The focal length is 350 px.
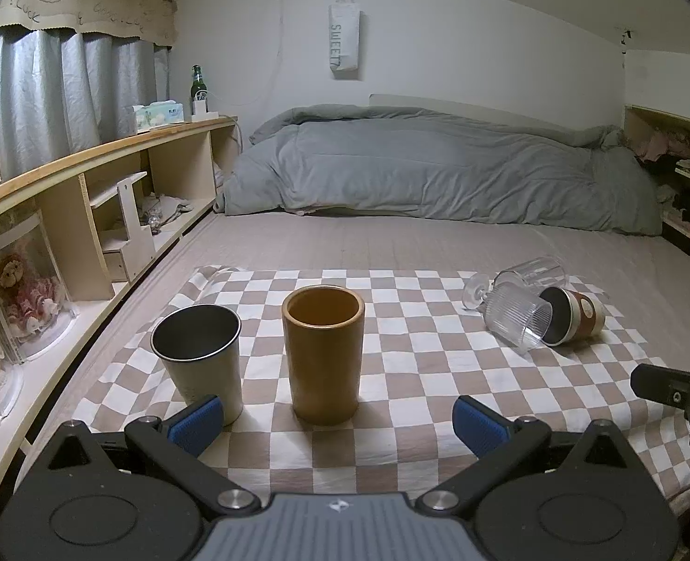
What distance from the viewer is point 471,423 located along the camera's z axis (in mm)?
117

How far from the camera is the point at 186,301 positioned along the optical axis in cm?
56.5

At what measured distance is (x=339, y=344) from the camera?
27.6 centimetres

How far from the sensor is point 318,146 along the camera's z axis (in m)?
1.13

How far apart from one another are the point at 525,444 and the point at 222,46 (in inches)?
65.07

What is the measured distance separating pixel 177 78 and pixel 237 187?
757 mm

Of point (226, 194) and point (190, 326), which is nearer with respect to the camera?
point (190, 326)

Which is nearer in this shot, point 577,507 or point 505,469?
point 577,507

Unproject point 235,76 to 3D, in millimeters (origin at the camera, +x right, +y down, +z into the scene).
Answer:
(-459, -896, 1266)

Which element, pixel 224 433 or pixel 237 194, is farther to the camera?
pixel 237 194

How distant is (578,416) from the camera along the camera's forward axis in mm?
315

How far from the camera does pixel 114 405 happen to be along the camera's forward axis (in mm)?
341

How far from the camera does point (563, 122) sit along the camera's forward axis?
135.2 cm

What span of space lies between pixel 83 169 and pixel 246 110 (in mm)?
1042

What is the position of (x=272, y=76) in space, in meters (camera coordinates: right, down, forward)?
(-0.299, -0.877, 1.279)

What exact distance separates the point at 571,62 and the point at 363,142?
4.043ft

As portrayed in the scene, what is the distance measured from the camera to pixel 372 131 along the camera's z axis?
1.21m

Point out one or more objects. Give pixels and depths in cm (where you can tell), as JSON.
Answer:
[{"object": "steel cup", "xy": [199, 354]}, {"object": "wooden shelf", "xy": [97, 201], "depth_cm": 51.9}, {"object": "tan bamboo cup", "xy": [324, 354], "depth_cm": 27.8}, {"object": "grey duvet", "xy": [432, 168], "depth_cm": 113.4}, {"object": "ribbed clear glass", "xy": [516, 317]}, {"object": "brown sleeve", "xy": [576, 320], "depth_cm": 39.3}]
